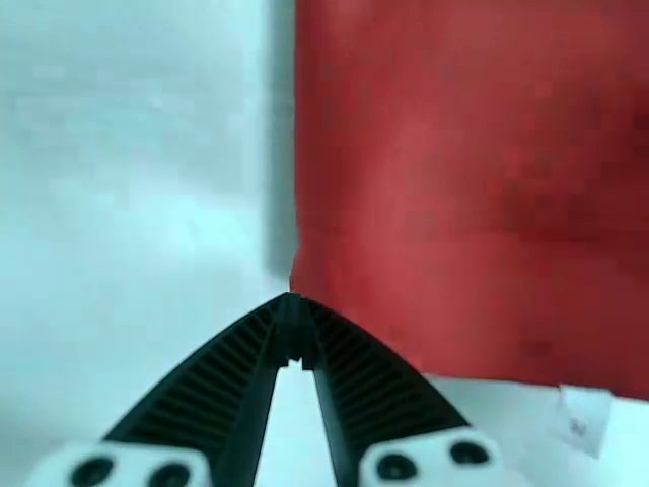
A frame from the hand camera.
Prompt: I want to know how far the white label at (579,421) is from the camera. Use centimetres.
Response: 20.0 centimetres

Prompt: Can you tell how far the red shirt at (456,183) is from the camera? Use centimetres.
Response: 15.4 centimetres

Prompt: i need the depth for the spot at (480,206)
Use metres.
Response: 0.157 metres

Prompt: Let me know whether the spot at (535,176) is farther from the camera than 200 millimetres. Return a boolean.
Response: false

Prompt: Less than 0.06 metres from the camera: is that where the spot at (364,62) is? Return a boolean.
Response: false

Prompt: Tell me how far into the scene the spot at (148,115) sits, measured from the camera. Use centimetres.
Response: 14.0 centimetres

